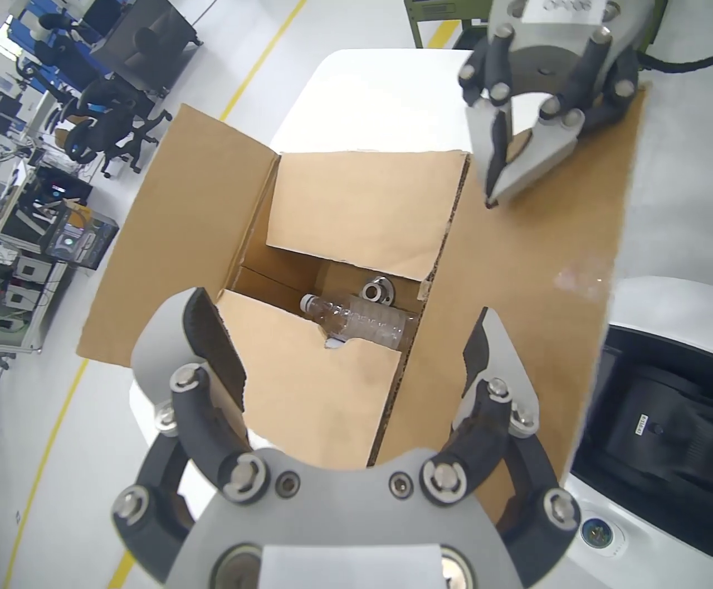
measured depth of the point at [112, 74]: 231cm
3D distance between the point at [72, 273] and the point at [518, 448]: 383cm
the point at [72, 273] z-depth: 257cm
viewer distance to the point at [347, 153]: 29cm
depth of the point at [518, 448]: 8cm
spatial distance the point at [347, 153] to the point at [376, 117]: 28cm
